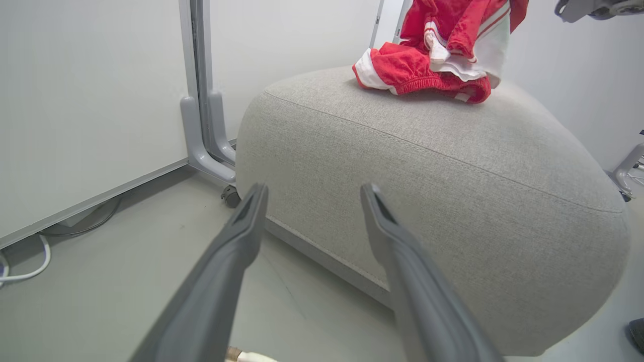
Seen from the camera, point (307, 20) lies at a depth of 864 millimeters.
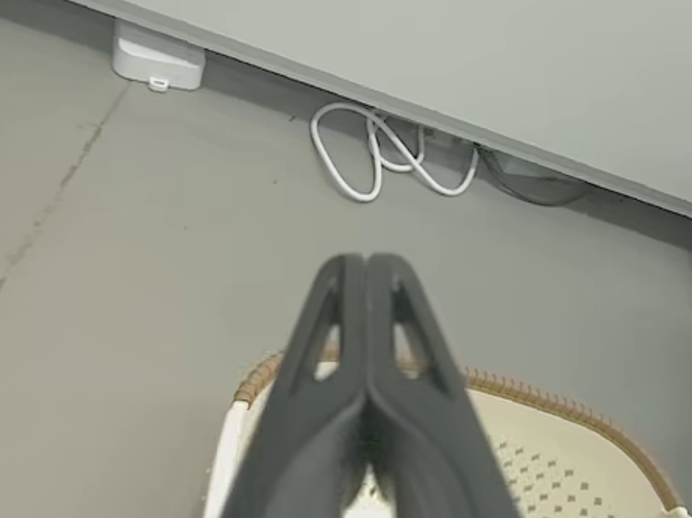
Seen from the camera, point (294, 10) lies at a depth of 758 millimeters.
